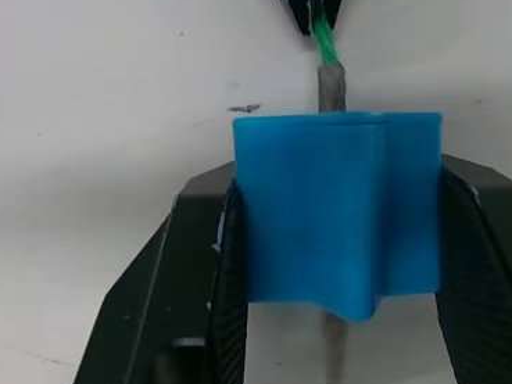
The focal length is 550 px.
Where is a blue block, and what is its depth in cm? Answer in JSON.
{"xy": [339, 187], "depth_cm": 7.9}
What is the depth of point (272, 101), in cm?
10.2
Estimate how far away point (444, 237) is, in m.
0.083
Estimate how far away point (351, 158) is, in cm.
7.9
